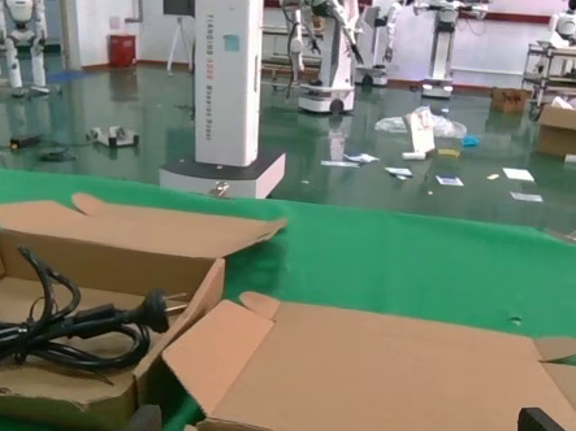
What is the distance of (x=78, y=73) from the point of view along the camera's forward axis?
7.178m

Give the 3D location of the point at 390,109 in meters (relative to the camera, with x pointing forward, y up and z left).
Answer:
(5.748, 1.205, -1.169)

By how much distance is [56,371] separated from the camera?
0.400m

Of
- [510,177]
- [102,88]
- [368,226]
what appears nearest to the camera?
[368,226]

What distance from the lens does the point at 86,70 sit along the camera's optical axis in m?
7.190

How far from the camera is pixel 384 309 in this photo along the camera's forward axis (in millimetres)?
515

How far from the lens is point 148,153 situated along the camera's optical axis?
3912mm

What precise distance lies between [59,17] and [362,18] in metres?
3.985

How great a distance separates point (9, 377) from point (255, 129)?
2424 millimetres

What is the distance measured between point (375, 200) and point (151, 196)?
2491mm

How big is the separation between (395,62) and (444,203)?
3734 millimetres

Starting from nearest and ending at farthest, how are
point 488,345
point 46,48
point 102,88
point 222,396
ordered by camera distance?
point 222,396
point 488,345
point 102,88
point 46,48

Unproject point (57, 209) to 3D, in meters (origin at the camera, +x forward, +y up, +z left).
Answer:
(0.668, 0.008, 0.299)

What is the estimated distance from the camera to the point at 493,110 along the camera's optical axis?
6078 millimetres

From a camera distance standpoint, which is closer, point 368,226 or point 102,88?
point 368,226

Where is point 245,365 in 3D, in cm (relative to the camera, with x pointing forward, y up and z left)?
(36.7, -10.7, 3.0)

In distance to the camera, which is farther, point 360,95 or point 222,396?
point 360,95

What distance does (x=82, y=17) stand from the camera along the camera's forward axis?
6822 mm

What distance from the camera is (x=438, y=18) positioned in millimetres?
5991

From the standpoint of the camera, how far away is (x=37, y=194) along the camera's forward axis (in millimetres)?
775

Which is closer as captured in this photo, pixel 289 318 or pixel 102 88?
pixel 289 318

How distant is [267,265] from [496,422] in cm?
32.6

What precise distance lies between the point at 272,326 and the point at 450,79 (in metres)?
6.384
